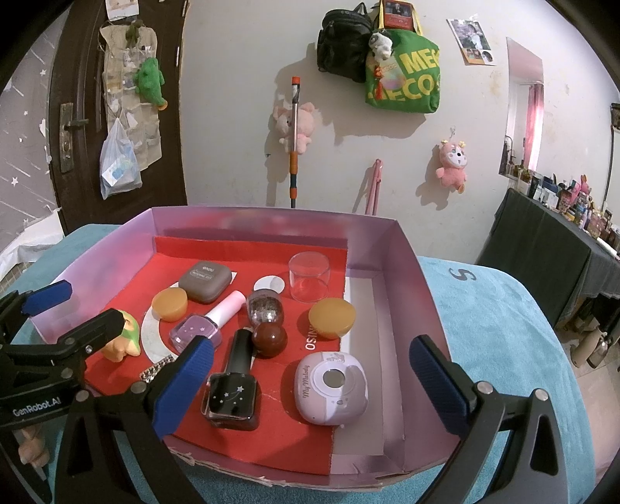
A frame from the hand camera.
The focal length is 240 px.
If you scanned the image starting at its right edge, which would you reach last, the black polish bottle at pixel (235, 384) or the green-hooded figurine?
the green-hooded figurine
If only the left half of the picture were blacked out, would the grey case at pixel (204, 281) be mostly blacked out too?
yes
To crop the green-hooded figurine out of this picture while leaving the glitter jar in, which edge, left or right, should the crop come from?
left
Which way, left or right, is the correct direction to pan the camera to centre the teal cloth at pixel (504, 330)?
right
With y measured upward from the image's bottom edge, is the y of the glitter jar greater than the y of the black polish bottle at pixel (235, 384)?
yes
